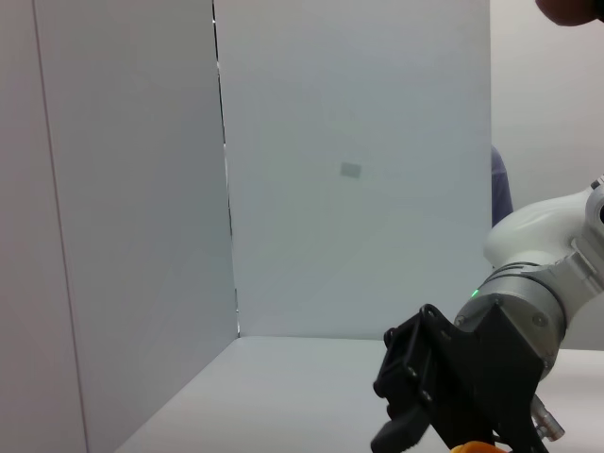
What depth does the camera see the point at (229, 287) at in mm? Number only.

930

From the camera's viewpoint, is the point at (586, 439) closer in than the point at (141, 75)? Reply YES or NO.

YES

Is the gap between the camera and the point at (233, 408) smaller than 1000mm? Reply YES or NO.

YES

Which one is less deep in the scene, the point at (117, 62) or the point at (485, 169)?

point at (117, 62)

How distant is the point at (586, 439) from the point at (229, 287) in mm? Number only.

541

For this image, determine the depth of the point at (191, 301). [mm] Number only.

801

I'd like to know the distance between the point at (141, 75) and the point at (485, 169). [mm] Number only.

491

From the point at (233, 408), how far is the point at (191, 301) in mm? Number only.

167

